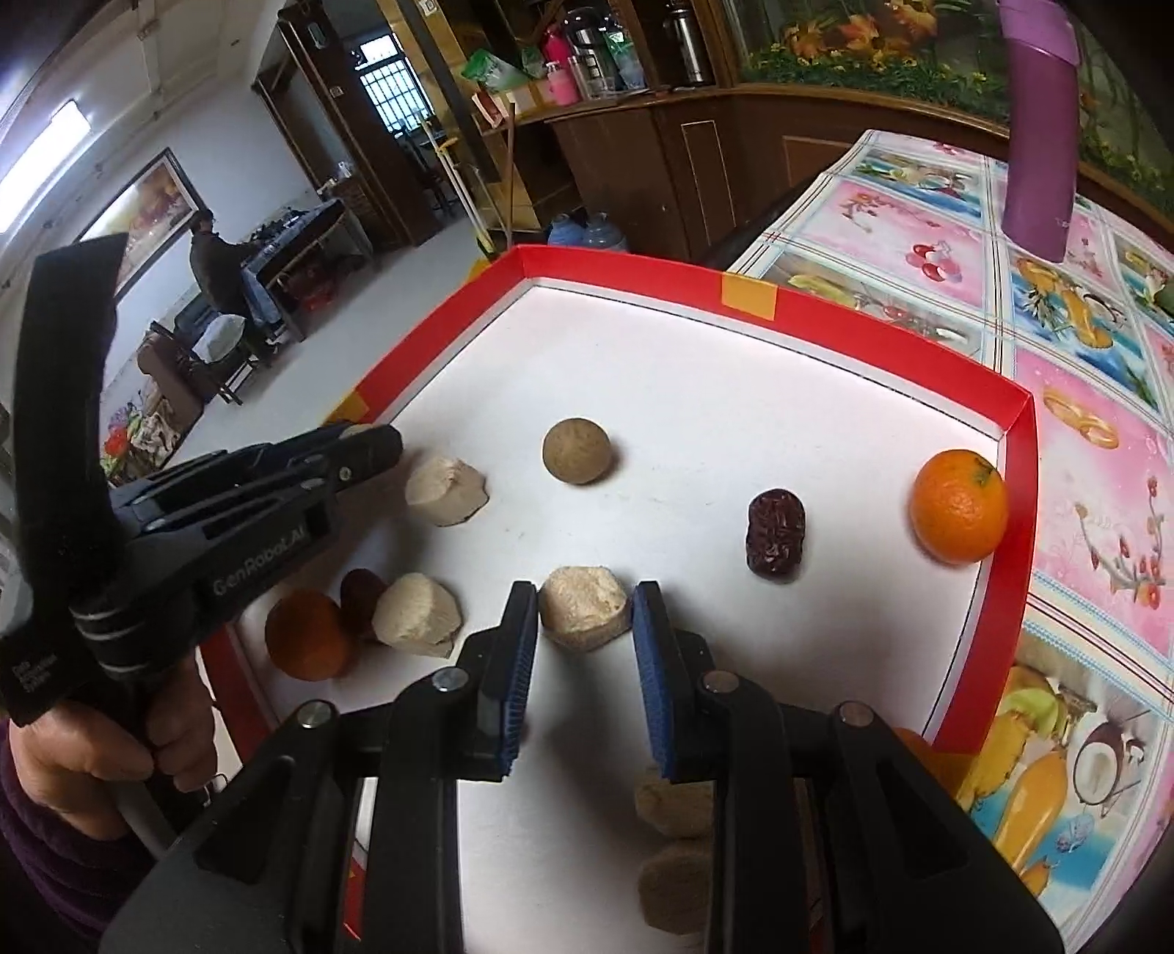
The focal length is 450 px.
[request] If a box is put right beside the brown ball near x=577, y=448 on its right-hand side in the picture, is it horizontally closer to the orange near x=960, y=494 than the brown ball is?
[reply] yes
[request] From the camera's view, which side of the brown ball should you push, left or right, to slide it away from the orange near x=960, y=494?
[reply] right
